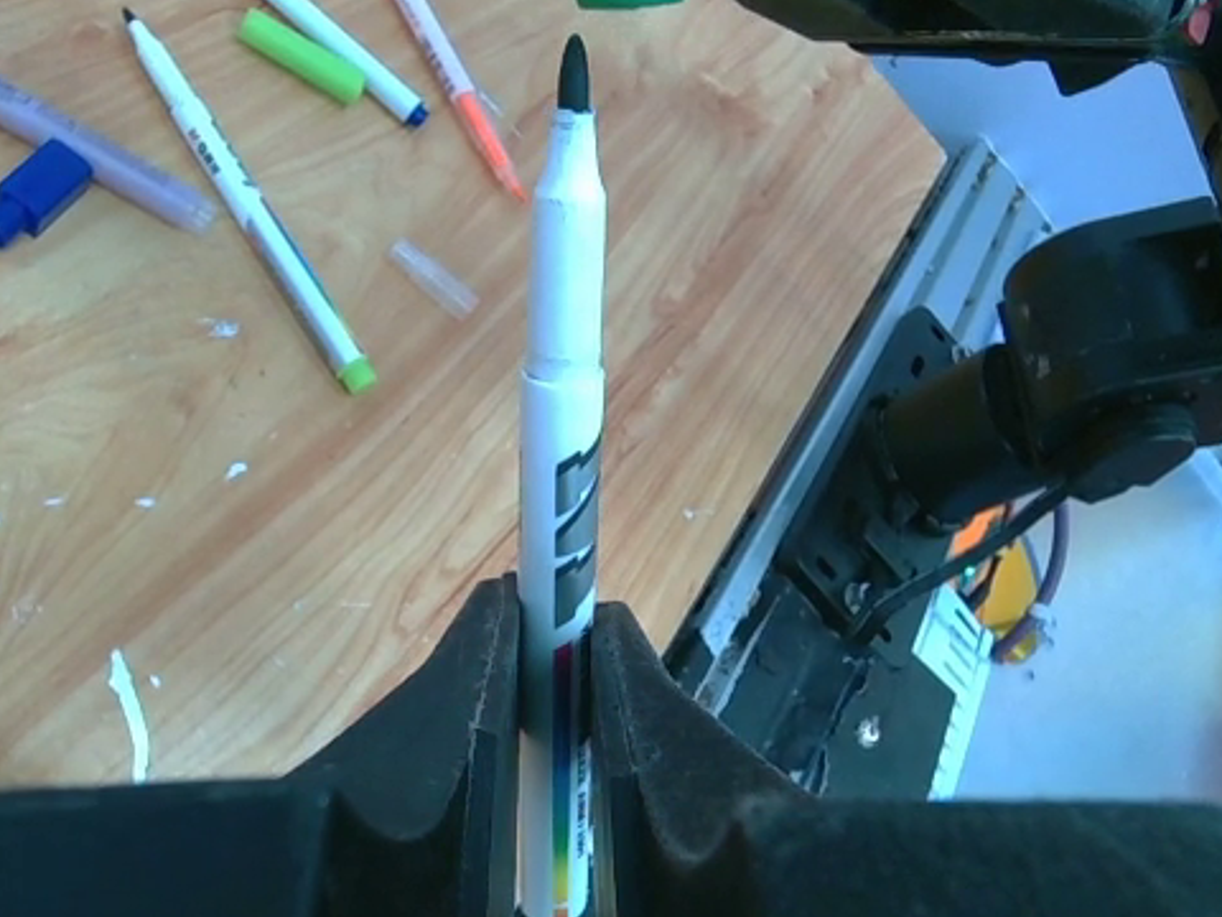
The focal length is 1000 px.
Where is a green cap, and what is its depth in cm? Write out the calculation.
Location: (260, 29)
Edges: (242, 20), (359, 91)
Size in the image = sqrt((359 - 242)^2 + (91 - 20)^2) = 137 px
Actual size ≈ 4.2 cm
Distance = focal length * actual size / size in the image = 1000 * 4.2 / 137 = 30.7 cm
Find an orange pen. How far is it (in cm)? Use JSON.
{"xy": [413, 8], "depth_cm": 36.4}
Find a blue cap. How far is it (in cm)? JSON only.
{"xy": [34, 194], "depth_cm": 25.3}
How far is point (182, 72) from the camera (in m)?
0.304
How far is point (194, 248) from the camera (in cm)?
28.6
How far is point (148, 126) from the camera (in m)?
0.291
